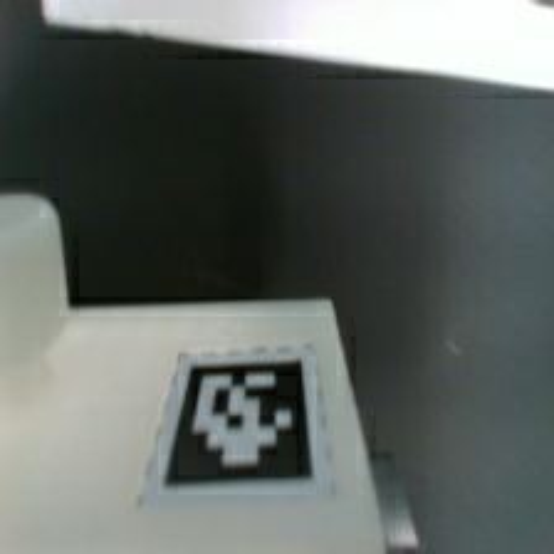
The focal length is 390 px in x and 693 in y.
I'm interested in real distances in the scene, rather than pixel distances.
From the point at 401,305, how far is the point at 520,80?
40mm

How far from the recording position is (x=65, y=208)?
0.306 ft

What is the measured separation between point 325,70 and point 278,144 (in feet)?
0.047

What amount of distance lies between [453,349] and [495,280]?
15 mm

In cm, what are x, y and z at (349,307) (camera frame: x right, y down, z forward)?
(1.8, 0.5, 10.1)

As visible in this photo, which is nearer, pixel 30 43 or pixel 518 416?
pixel 30 43

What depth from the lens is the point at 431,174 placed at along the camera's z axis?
0.096 m

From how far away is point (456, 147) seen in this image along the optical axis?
95mm

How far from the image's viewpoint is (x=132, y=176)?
93 mm

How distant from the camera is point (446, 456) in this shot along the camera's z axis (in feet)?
0.366

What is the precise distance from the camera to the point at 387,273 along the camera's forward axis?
0.329 ft

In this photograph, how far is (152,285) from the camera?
0.098 meters

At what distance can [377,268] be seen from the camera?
3.93 inches

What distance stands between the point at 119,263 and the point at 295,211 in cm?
4.4

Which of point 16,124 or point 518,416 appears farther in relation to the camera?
point 518,416

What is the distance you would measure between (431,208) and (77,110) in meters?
0.085

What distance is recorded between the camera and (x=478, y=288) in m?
0.102

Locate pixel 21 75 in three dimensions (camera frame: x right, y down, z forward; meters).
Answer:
(-0.058, -0.025, 0.087)

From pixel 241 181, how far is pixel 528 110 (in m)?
0.070

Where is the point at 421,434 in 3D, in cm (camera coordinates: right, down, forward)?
(3.9, 2.5, 11.0)
